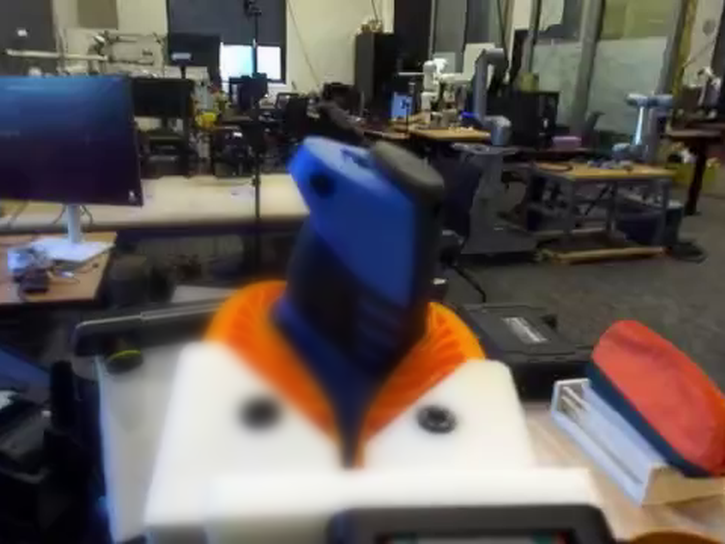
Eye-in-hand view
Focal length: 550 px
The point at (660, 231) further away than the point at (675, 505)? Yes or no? Yes.
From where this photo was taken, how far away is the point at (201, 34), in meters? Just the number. 5.14
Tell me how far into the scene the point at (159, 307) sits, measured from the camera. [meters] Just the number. 0.33
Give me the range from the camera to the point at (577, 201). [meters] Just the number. 4.62
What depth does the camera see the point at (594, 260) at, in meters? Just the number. 4.50
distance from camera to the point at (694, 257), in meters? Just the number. 4.71
